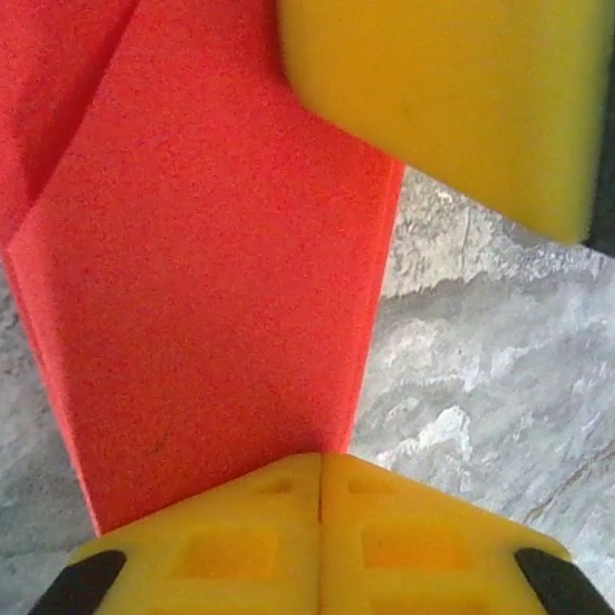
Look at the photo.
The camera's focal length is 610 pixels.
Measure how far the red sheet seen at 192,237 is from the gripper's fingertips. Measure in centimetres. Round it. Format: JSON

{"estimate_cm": 5}

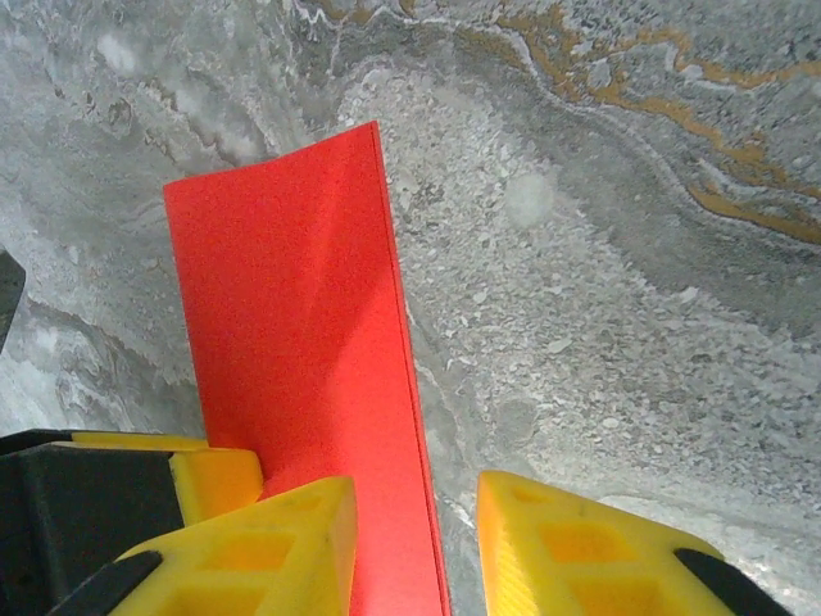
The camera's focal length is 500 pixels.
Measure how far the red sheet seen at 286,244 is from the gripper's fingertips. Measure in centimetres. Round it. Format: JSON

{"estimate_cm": 10}

